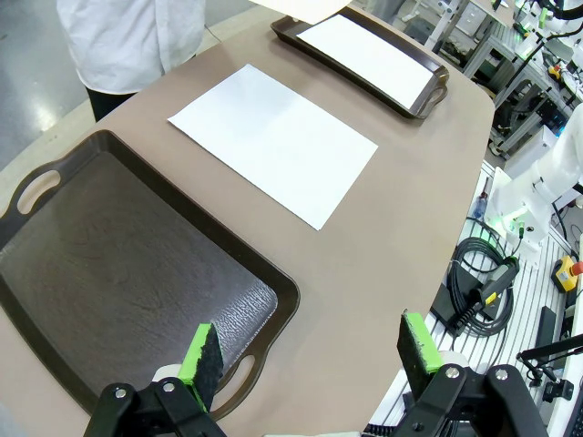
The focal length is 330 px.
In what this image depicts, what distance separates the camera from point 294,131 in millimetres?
537

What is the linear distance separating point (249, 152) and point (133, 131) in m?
0.19

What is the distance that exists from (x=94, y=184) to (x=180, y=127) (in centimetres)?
16.2

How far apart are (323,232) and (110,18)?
0.53m

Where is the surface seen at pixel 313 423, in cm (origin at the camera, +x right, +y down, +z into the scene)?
(3.0, 24.8, 35.4)

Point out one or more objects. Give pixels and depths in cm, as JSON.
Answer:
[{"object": "red stop button", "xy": [566, 269], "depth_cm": 69.3}]

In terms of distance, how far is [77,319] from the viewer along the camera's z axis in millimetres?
336

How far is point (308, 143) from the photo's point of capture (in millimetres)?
533

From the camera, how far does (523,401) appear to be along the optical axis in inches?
2.69

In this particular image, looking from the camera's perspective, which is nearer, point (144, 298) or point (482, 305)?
point (144, 298)

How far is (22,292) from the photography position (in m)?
0.33

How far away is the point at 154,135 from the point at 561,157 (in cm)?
84.8

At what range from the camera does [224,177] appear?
470 millimetres

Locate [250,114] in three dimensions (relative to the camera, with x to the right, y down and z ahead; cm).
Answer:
(-6.5, -18.2, 53.3)

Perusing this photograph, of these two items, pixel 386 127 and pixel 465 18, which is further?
pixel 465 18

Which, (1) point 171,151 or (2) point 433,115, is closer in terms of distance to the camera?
(1) point 171,151

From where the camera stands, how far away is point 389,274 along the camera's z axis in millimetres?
466

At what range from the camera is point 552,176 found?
59.8cm
